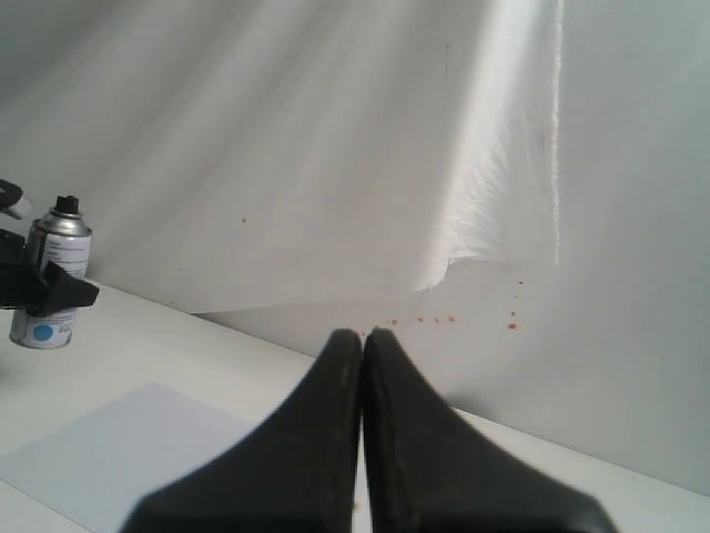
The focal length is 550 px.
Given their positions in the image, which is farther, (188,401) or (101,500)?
(188,401)

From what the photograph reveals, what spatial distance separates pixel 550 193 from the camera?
2.203 feet

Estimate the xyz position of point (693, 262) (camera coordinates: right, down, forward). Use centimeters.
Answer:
(38.6, 2.0, 62.7)

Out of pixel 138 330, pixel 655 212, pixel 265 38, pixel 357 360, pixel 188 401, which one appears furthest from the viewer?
pixel 138 330

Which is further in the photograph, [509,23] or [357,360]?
[509,23]

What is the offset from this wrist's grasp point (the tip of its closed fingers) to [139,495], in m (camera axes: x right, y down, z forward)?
(-0.202, 0.200, 0.396)

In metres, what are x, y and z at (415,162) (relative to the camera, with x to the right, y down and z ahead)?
(0.080, -0.107, 0.713)

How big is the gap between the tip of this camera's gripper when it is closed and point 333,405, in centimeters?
3.9

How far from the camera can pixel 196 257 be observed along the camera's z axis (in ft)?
2.93

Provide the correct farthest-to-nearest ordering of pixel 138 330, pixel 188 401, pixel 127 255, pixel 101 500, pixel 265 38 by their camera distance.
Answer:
pixel 127 255
pixel 138 330
pixel 265 38
pixel 188 401
pixel 101 500

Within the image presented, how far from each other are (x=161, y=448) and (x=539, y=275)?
488mm

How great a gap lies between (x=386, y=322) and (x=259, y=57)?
0.42 meters

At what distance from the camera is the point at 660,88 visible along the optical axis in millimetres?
605

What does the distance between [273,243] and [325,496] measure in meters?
0.78

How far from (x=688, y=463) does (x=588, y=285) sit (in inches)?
9.76

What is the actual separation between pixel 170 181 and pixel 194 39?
0.22 metres

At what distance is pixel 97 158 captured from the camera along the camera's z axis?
3.082ft

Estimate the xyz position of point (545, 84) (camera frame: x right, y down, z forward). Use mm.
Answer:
(226, -189, 649)

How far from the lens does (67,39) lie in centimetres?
91.6

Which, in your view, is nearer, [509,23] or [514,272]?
[509,23]

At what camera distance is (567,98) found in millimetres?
644

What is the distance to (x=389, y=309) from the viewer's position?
0.78m

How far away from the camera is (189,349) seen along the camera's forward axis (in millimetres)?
809

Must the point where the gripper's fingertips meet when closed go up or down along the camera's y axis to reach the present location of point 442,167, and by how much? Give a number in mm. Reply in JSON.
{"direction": "up", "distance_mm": 132}

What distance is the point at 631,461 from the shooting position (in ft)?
2.30

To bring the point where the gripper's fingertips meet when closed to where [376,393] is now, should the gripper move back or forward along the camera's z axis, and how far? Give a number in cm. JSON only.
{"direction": "back", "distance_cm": 3.2}

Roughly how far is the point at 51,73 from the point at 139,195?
0.27 metres
